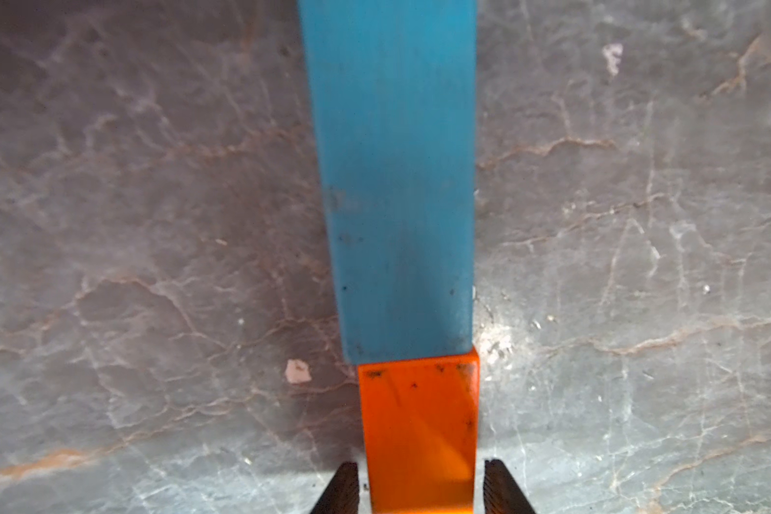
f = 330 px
Prompt: Robot, how far are your fingertips from the orange bar at x=421, y=447? No need to be exact. Reply in plain English.
Response: That's about 19 mm.

